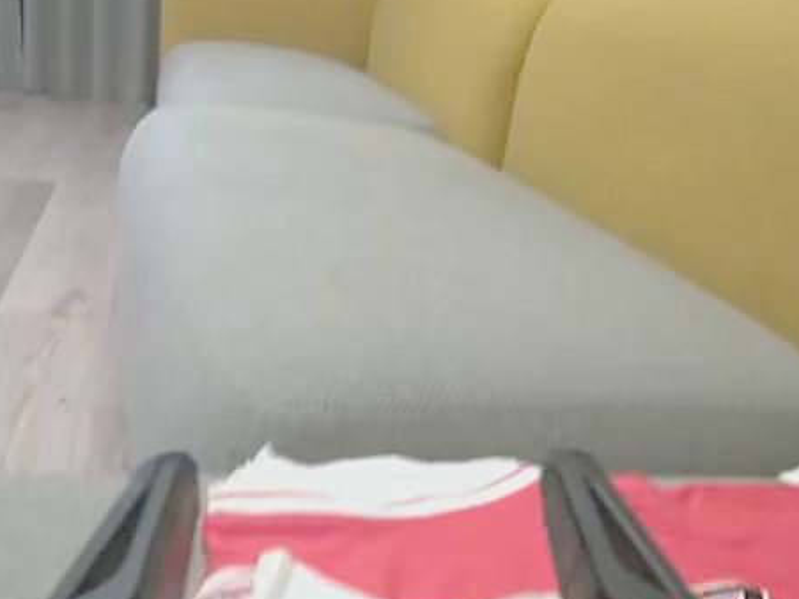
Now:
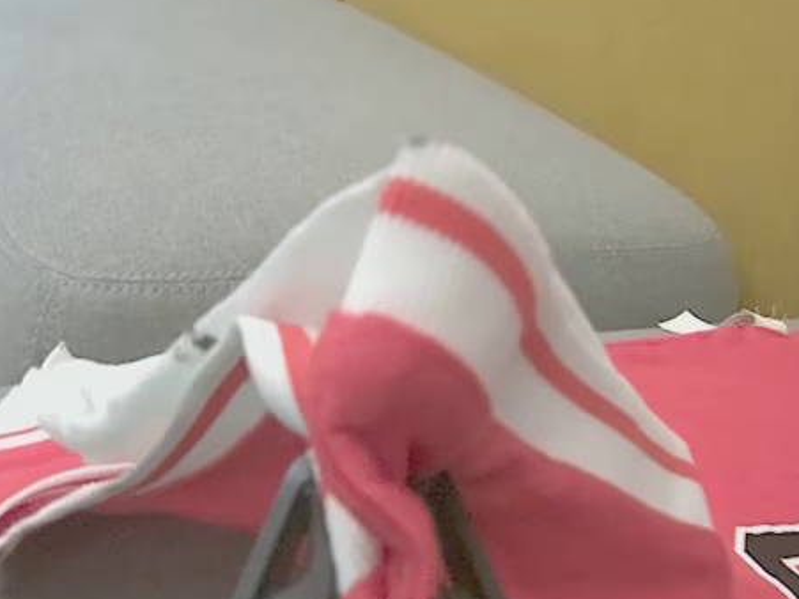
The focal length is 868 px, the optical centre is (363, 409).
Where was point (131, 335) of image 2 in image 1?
[314, 442]
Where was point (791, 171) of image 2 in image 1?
out of view
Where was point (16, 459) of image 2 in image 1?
[260, 521]
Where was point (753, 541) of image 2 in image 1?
out of view
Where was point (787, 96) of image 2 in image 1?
out of view
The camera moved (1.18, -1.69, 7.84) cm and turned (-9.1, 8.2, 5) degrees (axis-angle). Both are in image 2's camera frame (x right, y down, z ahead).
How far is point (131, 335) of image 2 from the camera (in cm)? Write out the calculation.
Same point in image 1: (314, 442)
Lens distortion: small
Corrected for the turn = (314, 442) rotated by (9.1, -8.2, -5) degrees = (184, 313)
Shift in x = 184 - 131 = 53 px
Pixels from centre = 184 - 363 = -179 px
Depth = (focal length · move right - pixels from centre · move ahead) / shift = (868 · 1.18 - (-179) · 7.84) / 53 = (1024.24 - (-1403.36)) / 53 = 2427.6 / 53 = 45.8 cm
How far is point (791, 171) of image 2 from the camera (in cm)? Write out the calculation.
Same point in image 1: out of view, so can't triangulate
Depth by eye ≈ 66.8 cm
